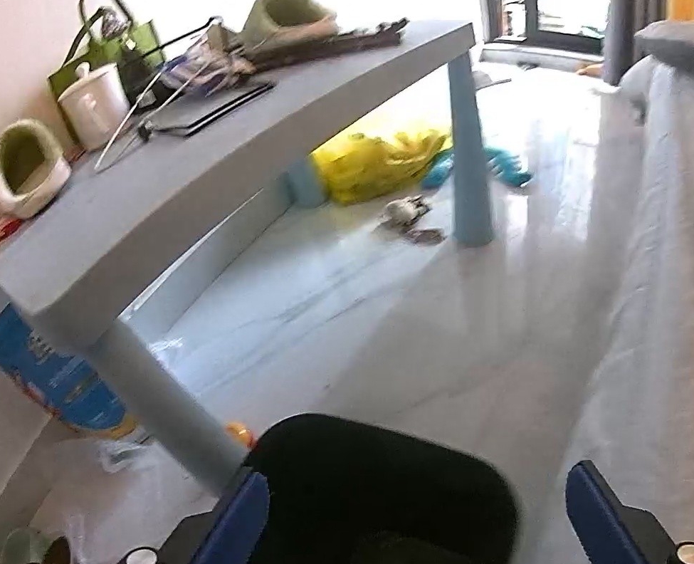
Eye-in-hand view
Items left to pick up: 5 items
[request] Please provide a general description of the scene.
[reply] The photo shows an indoor room with a shiny, pale floor and a grey-blue table holding assorted items. Several objects lie on the floor beneath and around the table, and pale fabric hangs along the right side. Bright light enters from the far end of the room.
[request] In terms of distance to the camera, which is greater: the white jar at (94, 97) or the dark trash bin at (460, 488)?
[reply] It's the white jar.
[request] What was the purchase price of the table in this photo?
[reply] The photo cannot show that.
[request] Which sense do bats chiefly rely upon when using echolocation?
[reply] Bats rely chiefly upon hearing when they use echolocation.
[request] Find the depth of the light blue table at (247, 154).
[reply] 13.8 in from the camera.
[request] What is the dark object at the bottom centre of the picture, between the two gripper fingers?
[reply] It appears to be a black open-topped bin.
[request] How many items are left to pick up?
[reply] 5 items.
